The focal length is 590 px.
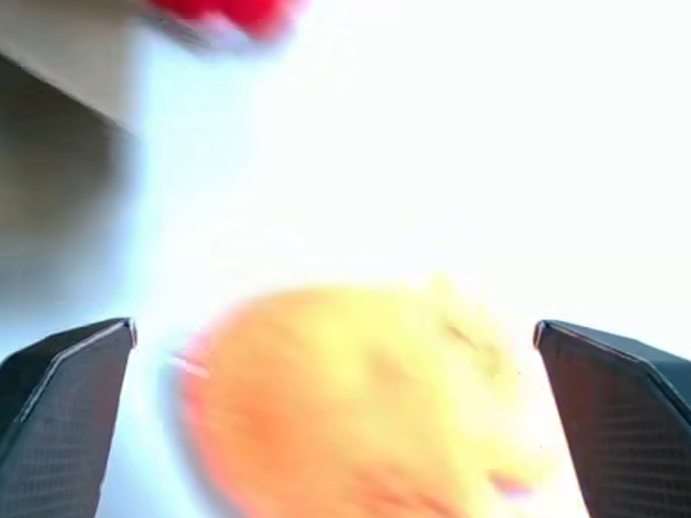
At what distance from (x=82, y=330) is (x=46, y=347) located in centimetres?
1.1

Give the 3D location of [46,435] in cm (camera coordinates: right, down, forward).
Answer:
(-3.5, 2.1, 6.5)

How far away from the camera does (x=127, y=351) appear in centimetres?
9.7

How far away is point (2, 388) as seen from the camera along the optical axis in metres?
0.065

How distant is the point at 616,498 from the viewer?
0.263 ft

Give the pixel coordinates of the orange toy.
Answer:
[381, 444]

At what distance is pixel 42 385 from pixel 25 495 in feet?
0.040

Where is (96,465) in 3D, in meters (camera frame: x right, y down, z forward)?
(-0.036, 0.030, 0.082)

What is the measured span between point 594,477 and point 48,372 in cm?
7.7

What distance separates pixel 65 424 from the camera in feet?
0.231

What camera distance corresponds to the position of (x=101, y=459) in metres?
0.084

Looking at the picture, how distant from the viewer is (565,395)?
3.85 inches

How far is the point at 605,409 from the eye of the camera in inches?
3.32

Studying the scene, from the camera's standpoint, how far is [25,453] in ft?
0.198
